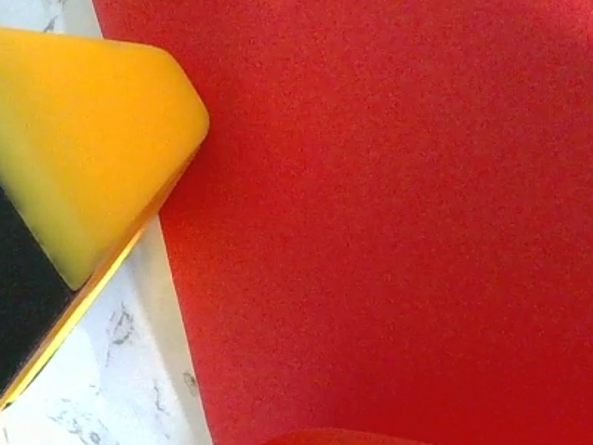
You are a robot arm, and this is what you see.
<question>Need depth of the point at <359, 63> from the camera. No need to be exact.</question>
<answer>0.08 metres.</answer>
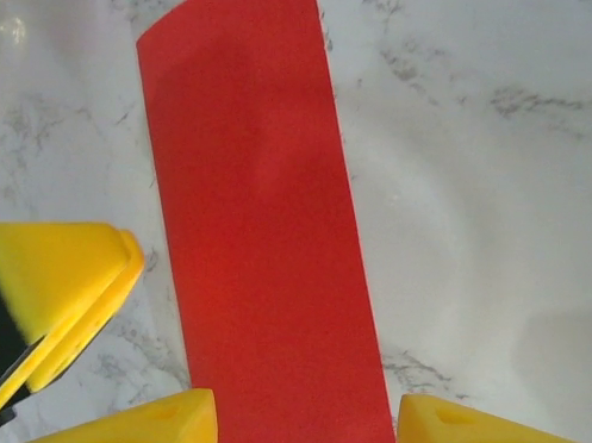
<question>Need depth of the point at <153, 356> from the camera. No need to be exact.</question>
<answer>0.23 metres.</answer>
